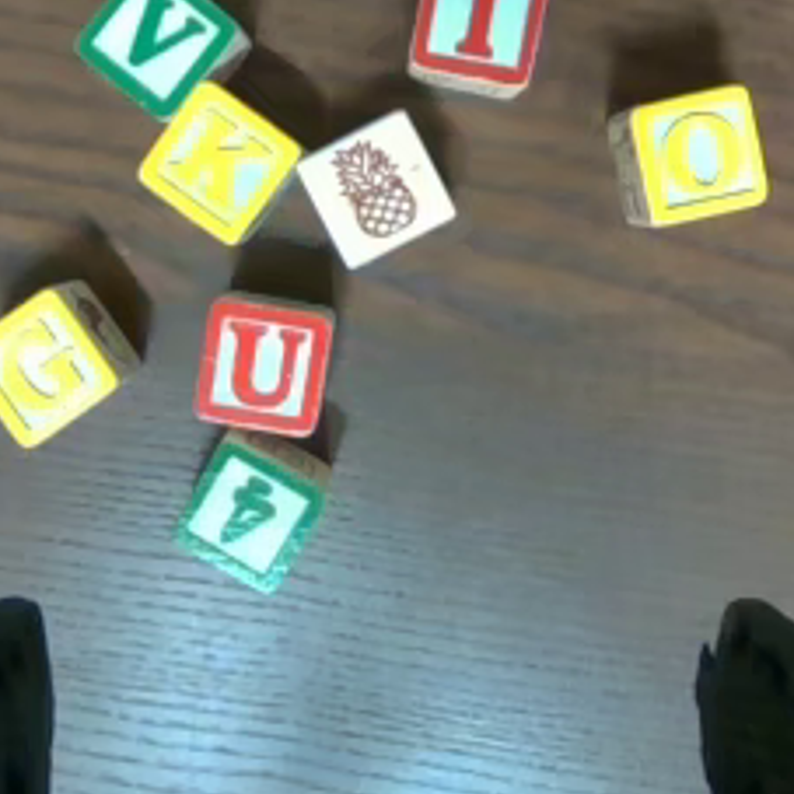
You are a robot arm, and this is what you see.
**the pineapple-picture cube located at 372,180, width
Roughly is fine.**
about 30 mm

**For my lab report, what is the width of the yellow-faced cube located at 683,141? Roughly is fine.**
about 34 mm

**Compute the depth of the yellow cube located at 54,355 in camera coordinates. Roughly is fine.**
about 282 mm

